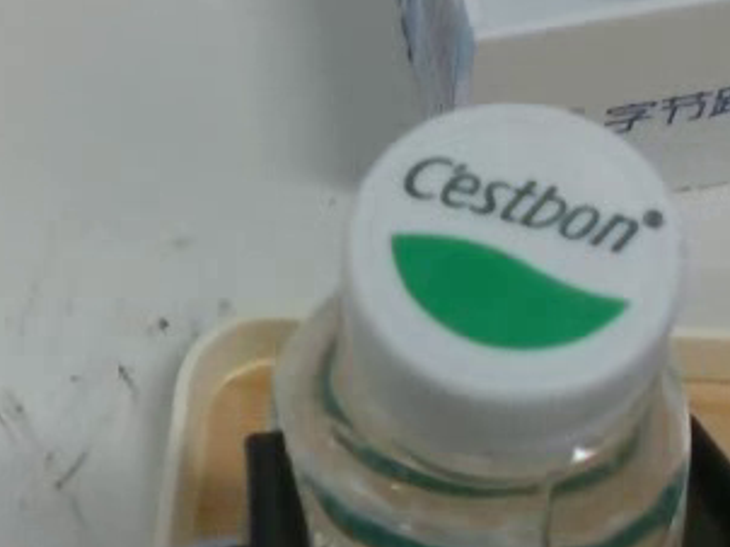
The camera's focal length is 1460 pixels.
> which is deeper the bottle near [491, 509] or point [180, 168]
Point [180, 168]
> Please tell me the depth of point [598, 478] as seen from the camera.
162 mm
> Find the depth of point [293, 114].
388 mm
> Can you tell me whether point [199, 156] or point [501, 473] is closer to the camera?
Point [501, 473]
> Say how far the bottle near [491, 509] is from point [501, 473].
7 mm
